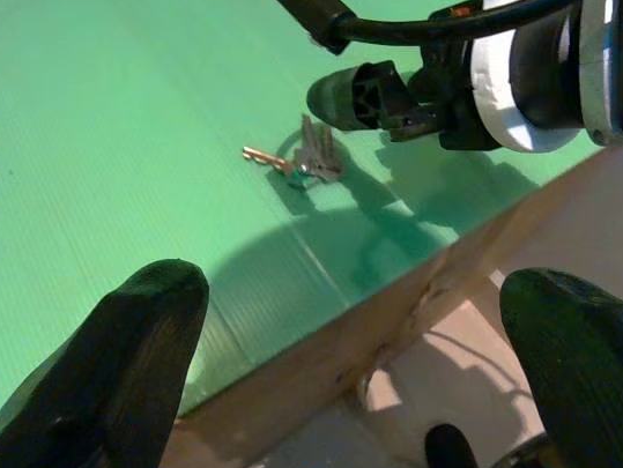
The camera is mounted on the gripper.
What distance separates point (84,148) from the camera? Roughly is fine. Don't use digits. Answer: Two hundred seventy-five millimetres
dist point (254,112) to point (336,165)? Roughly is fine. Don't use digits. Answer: Sixty-four millimetres
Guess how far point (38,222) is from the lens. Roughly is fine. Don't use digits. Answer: Two hundred fifty-two millimetres
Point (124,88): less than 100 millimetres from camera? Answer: No
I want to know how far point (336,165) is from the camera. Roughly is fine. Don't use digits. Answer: Two hundred seventy-nine millimetres
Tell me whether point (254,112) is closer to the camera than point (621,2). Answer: No
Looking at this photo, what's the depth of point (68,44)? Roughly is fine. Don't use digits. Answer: Three hundred fourteen millimetres
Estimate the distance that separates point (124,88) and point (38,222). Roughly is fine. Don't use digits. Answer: One hundred one millimetres
